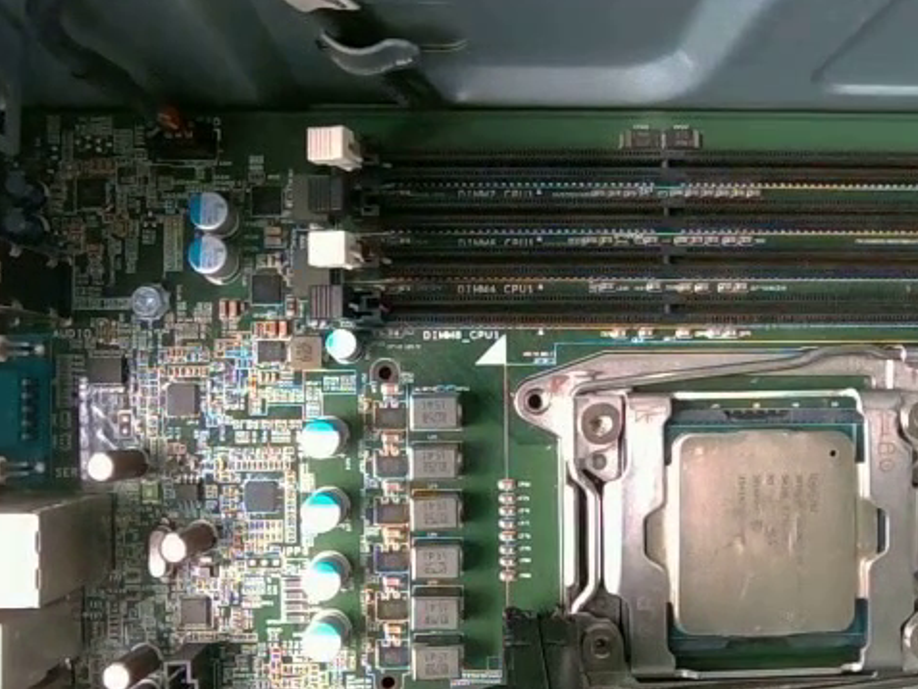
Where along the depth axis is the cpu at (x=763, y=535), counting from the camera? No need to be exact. The cpu at (x=763, y=535) sits about 6in away.
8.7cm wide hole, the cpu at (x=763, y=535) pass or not Yes
